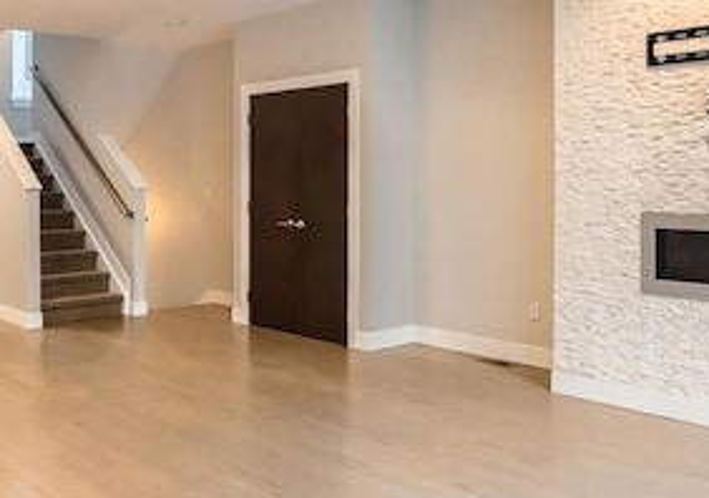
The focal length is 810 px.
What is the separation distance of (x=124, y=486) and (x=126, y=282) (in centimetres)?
461

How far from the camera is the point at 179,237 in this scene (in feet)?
27.8

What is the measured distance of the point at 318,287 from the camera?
657cm

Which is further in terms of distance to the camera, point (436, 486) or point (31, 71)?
point (31, 71)

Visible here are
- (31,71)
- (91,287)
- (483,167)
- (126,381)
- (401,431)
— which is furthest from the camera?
(31,71)

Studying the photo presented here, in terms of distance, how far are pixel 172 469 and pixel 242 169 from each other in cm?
389

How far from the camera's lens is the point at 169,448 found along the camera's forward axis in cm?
388

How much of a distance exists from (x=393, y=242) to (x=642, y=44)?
94.6 inches

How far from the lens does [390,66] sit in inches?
245

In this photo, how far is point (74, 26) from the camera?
7020 mm

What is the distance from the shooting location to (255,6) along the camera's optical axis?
643cm

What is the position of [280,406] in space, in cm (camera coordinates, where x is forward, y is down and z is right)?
(468, 90, -44)

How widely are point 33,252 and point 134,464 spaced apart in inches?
147

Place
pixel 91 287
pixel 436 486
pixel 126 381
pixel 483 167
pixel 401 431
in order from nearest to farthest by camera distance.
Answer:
pixel 436 486 → pixel 401 431 → pixel 126 381 → pixel 483 167 → pixel 91 287

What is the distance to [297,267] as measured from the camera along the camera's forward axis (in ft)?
22.1

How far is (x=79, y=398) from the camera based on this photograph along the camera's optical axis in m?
4.67

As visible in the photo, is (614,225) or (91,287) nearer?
(614,225)

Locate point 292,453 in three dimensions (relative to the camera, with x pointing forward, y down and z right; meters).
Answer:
(3.89, 0.96, -0.31)

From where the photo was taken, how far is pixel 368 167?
20.3 ft

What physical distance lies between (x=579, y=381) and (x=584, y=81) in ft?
5.77

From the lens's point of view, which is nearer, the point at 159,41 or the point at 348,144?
the point at 348,144

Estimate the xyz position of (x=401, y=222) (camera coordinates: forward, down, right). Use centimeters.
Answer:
(642, -21, 33)

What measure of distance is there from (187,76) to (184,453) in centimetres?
548
